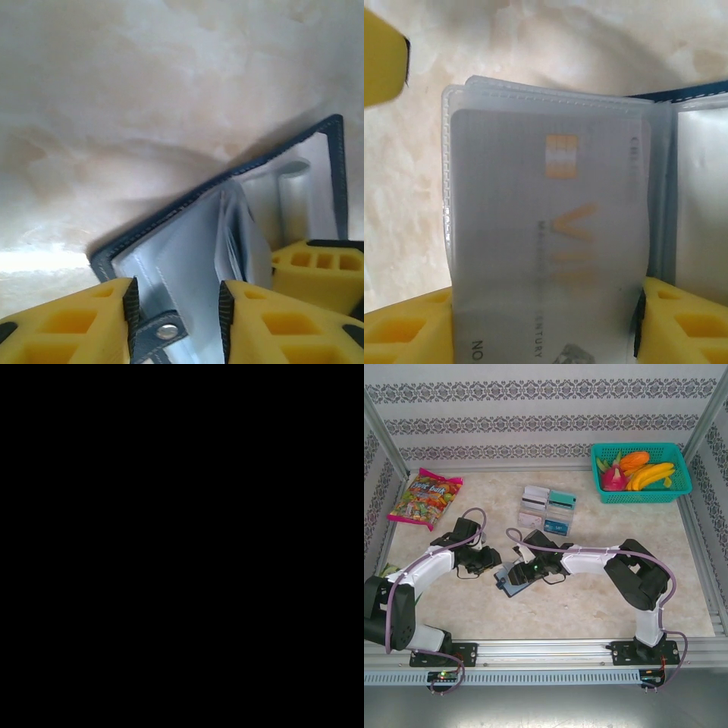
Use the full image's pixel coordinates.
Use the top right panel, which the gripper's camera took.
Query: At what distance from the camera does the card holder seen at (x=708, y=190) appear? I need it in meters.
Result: 0.084 meters
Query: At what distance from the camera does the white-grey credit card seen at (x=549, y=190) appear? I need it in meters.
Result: 0.073 meters
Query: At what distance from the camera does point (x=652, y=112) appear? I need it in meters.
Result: 0.090 meters
